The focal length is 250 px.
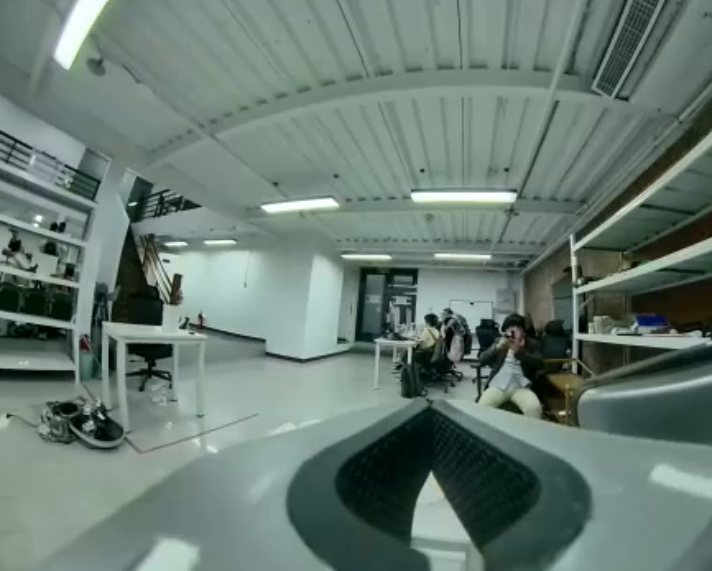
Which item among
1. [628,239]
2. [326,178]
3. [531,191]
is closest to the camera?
[628,239]

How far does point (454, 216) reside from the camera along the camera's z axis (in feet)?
12.56

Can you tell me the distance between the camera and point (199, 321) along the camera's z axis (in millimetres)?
6135

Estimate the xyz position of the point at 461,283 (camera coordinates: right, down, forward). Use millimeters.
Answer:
(2169, -26, 4852)

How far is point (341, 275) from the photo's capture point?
20.715ft

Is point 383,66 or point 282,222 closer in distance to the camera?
point 383,66

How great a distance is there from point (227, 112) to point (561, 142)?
335.3 centimetres

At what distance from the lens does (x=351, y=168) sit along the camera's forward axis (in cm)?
302.1

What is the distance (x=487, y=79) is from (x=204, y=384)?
167.76 inches

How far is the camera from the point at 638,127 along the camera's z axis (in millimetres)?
1028

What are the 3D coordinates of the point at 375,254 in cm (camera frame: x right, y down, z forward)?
(41.1, -67.4, 537.5)

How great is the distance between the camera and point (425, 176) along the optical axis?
2.88 metres

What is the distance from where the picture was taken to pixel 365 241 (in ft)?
18.95

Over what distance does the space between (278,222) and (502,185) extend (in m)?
4.33

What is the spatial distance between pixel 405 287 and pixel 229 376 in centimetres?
361.9

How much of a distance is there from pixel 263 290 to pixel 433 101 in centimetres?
513.8

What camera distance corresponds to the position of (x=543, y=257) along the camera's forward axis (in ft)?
12.80

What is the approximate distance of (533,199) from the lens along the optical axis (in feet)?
9.04

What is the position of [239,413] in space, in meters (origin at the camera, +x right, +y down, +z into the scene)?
(-1.211, 1.253, 2.371)

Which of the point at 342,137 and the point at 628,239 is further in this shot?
the point at 342,137

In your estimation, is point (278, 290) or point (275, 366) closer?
point (275, 366)

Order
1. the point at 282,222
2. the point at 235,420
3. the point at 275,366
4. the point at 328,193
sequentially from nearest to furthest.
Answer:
the point at 235,420
the point at 328,193
the point at 275,366
the point at 282,222

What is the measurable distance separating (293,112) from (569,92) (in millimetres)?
2145
